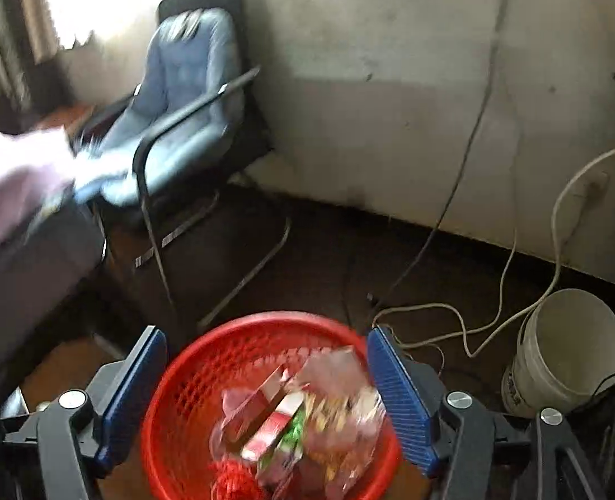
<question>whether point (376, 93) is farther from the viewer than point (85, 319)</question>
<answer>yes</answer>
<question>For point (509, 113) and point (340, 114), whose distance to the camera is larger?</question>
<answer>point (340, 114)</answer>
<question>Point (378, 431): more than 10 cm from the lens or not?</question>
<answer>yes</answer>
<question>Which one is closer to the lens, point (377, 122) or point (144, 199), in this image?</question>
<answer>point (144, 199)</answer>
